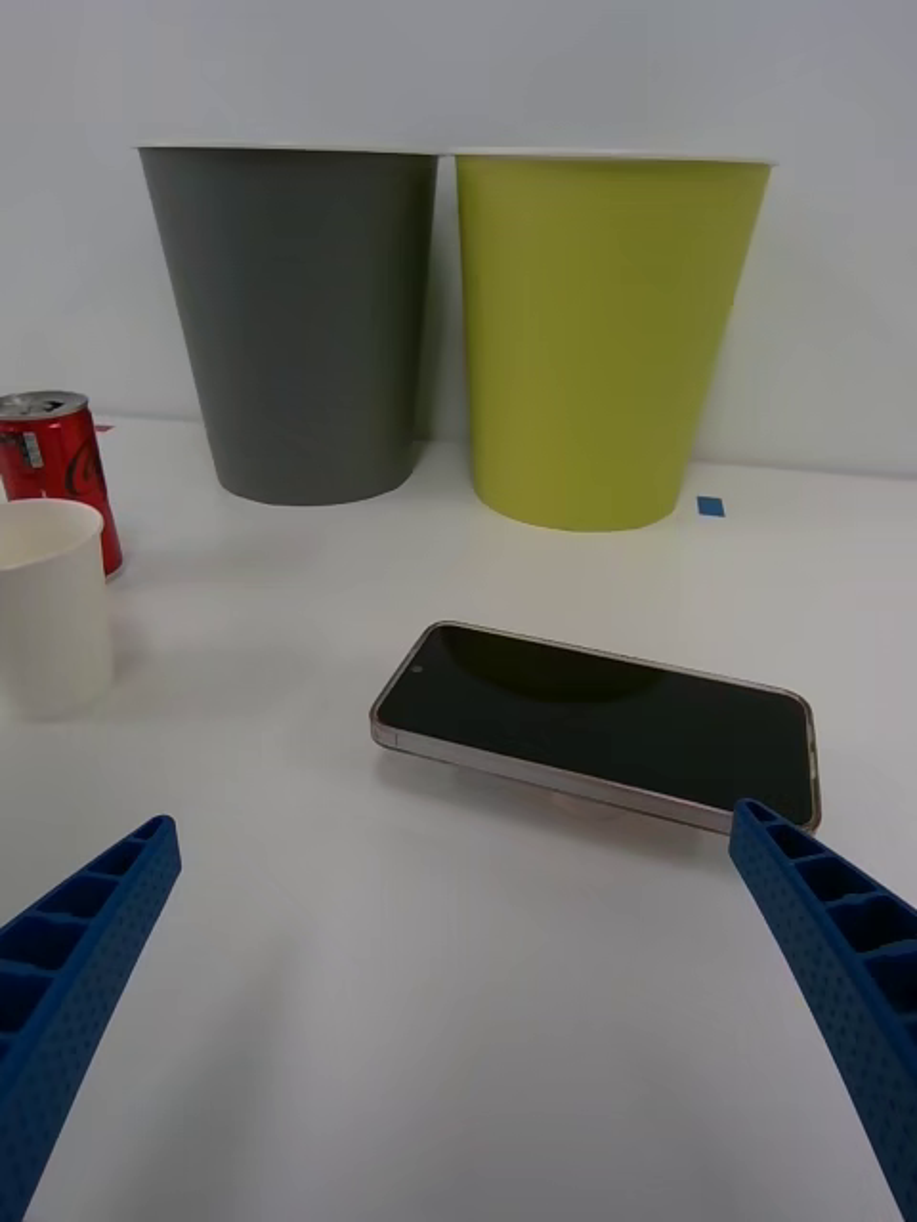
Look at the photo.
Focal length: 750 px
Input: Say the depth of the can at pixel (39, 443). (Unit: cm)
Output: 38.6 cm
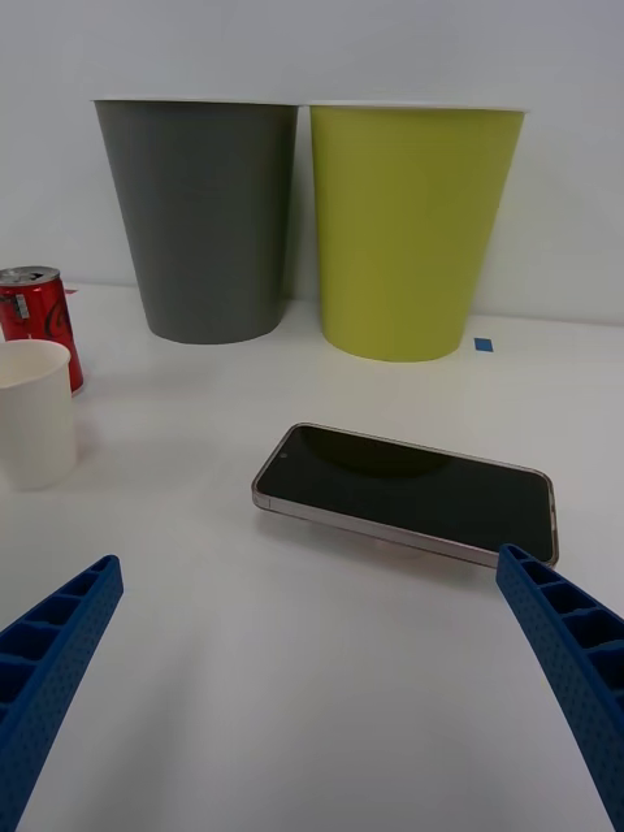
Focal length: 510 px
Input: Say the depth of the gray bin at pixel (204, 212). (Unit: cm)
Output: 47.7 cm
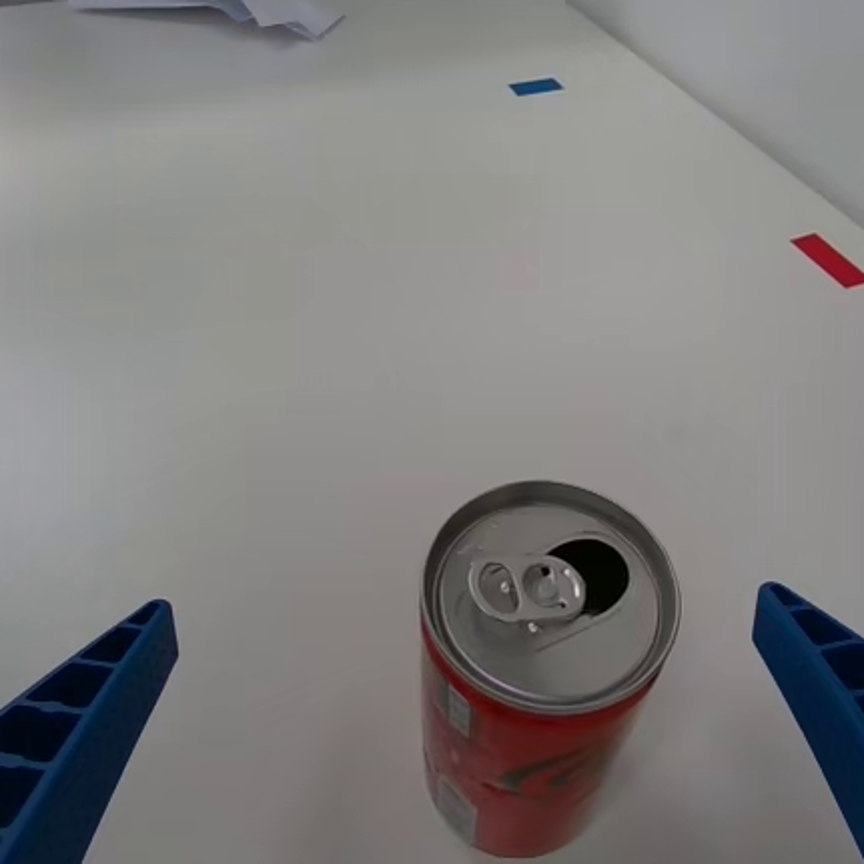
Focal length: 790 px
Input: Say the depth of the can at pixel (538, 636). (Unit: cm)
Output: 15.0 cm
